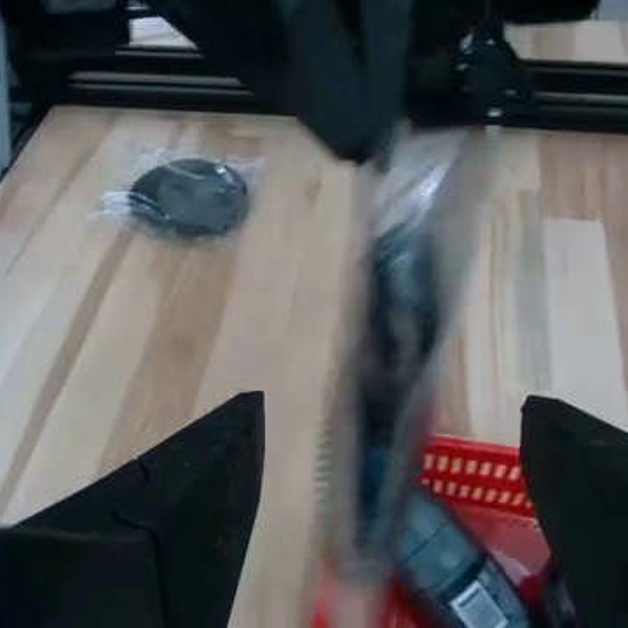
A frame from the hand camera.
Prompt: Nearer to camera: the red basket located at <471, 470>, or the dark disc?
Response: the red basket

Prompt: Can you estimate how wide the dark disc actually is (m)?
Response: 0.084 m

